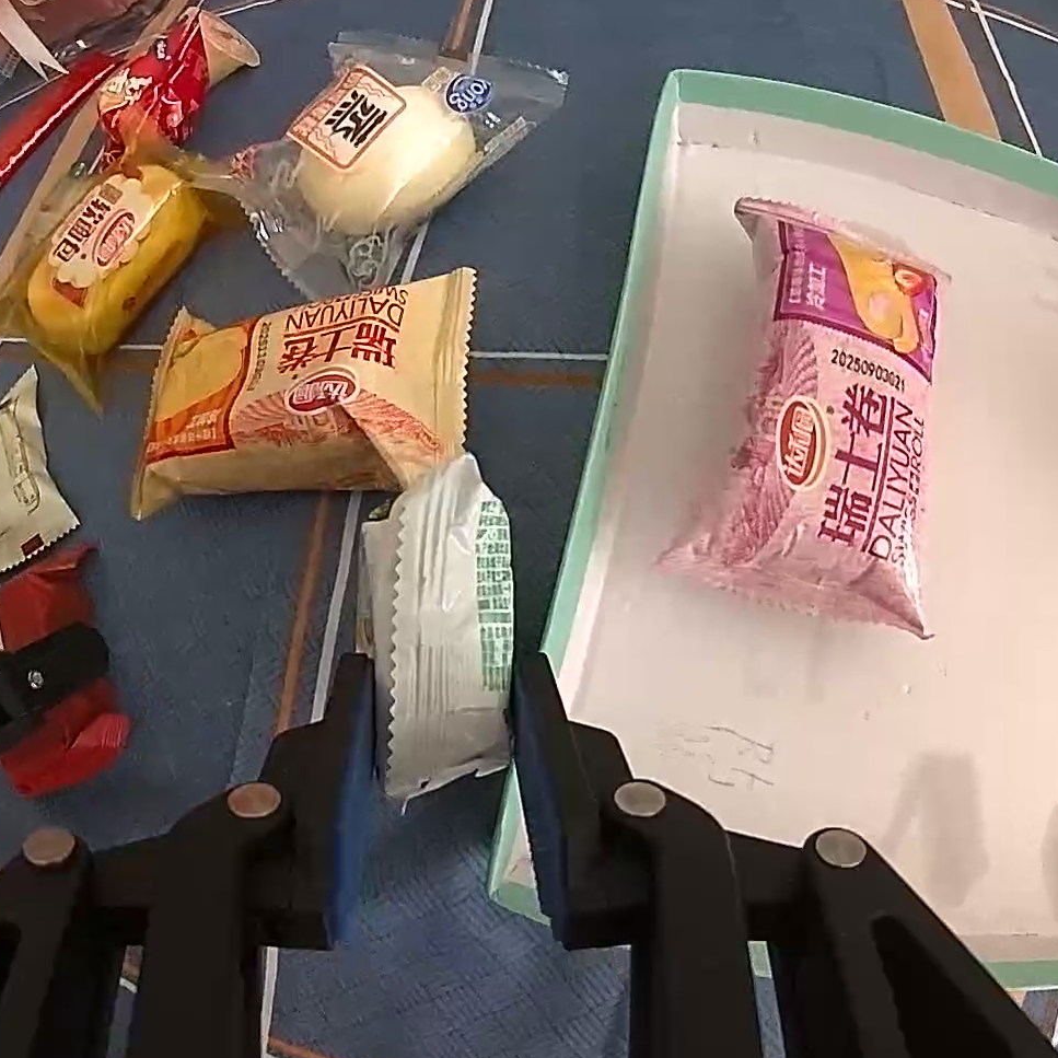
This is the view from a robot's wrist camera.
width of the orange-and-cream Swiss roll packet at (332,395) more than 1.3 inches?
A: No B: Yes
B: Yes
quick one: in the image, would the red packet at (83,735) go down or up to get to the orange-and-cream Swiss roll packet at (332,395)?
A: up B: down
A: up
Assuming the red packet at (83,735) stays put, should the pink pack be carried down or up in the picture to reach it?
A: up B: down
B: down
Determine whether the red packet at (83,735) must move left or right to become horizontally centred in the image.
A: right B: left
A: right
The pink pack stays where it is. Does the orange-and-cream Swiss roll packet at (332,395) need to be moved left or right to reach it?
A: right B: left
A: right
